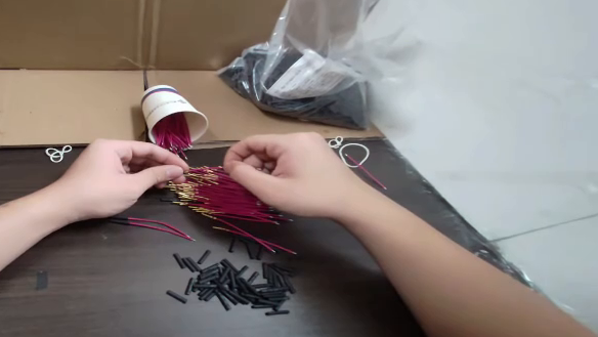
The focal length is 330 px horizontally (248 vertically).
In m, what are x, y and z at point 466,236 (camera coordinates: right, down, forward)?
(0.178, 0.106, 0.476)

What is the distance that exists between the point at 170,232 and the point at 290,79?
0.922 feet

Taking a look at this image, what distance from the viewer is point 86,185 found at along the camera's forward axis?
237 mm

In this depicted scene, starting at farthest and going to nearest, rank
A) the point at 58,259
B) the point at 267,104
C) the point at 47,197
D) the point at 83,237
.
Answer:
the point at 267,104
the point at 83,237
the point at 58,259
the point at 47,197

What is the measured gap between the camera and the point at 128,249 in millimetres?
275

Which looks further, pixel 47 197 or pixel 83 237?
pixel 83 237

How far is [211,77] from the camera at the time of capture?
52.0 cm

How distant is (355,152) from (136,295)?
37.7 cm

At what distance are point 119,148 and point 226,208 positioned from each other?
14.6cm

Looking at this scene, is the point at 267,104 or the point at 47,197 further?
the point at 267,104

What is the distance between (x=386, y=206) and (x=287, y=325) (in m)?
0.156

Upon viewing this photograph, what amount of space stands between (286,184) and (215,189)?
0.357 ft

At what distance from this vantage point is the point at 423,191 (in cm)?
51.6

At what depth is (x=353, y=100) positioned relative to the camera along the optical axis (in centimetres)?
50.9

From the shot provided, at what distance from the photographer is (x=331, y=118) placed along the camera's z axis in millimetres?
518

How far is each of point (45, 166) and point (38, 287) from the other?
0.183 metres

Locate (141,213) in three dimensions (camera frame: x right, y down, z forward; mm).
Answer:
(-155, 61, 308)

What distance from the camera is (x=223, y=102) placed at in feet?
1.614

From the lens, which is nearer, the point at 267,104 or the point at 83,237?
the point at 83,237

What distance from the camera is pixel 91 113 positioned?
0.371m

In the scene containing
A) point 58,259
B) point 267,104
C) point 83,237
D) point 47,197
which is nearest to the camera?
point 47,197

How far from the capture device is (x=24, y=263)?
0.222 metres

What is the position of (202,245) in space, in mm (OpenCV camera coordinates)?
(-90, 101, 313)
